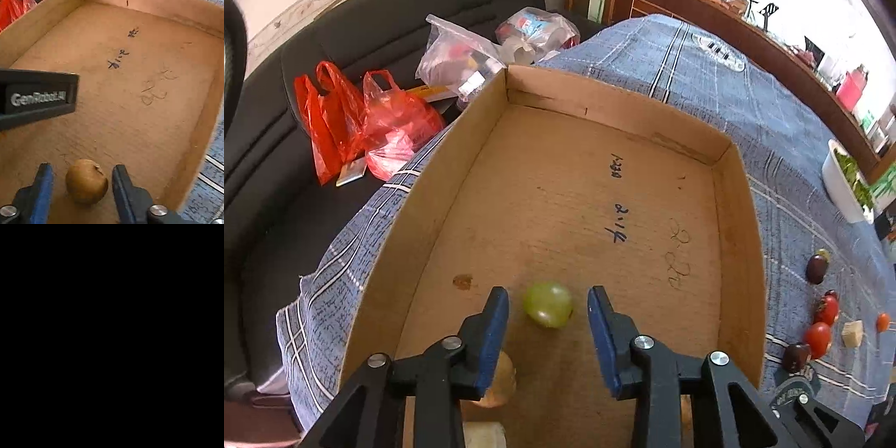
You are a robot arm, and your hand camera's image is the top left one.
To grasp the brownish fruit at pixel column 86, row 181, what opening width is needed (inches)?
1.0 in.
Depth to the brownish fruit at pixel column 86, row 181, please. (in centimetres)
12.5 cm.
